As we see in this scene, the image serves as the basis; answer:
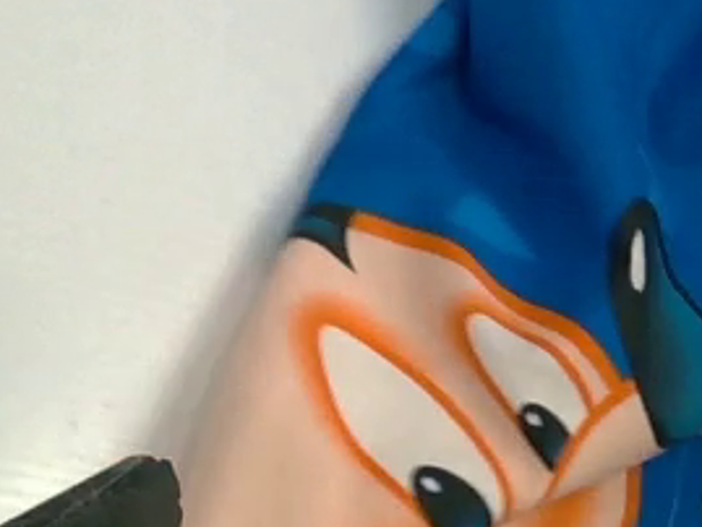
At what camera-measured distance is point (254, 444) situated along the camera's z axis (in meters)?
0.281

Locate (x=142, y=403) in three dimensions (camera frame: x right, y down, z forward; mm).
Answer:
(-57, 39, 291)

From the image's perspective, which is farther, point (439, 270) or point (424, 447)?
point (439, 270)

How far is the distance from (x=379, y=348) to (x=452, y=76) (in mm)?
120

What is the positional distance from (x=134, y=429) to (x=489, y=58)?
0.176 meters

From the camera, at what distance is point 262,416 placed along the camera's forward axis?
284mm

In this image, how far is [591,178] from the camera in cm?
33.8

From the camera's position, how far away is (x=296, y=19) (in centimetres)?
36.6

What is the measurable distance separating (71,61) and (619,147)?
0.572ft

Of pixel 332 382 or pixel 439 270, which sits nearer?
pixel 332 382

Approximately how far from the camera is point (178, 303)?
0.307 meters

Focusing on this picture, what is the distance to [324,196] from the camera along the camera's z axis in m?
0.324

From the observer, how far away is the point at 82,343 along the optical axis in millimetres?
288

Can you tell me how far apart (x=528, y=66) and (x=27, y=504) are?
21.0 cm

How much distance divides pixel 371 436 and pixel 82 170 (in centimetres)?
11.1

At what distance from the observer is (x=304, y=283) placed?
305 millimetres

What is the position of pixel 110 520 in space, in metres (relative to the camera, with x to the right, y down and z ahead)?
(-0.030, 0.032, 0.129)

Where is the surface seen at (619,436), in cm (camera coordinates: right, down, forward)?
(8.8, 5.7, 32.5)

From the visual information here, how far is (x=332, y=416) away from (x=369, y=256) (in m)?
0.053

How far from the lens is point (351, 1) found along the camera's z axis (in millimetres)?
383
